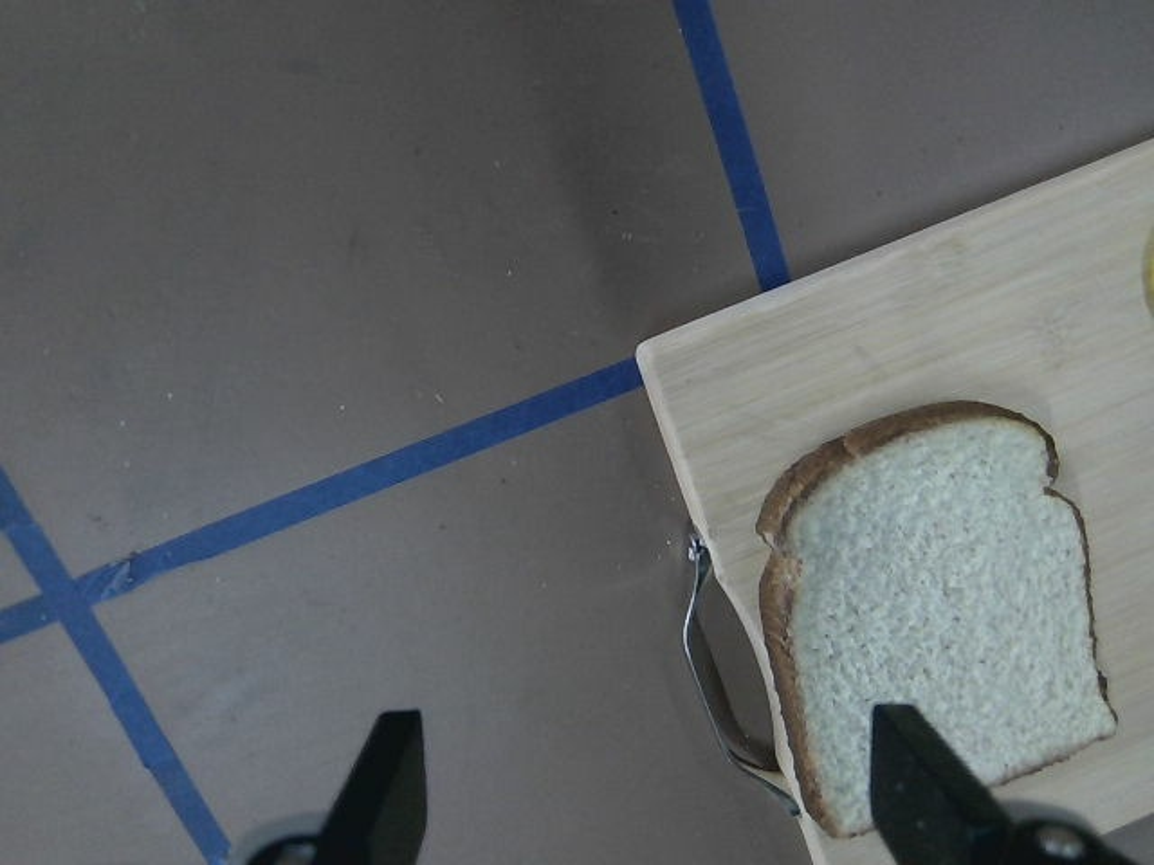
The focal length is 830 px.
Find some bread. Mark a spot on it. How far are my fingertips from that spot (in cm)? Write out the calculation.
Where the fingertips would meet: at (643, 740), depth ≈ 16.0 cm
Bread: at (927, 575), depth ≈ 26.1 cm
Ahead = object depth - fingertip depth = 26.1 - 16.0 = 10.1 cm
Right of the fingertips ≈ 9.6 cm
Down from the fingertips ≈ -1.3 cm
Straight-line distance = √(ahead² + right² + down²) = √(10.1² + 9.6² + (-1.3)²) = 14.0 cm
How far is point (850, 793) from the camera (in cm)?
27.6
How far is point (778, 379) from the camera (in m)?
0.25
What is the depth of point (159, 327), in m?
0.24
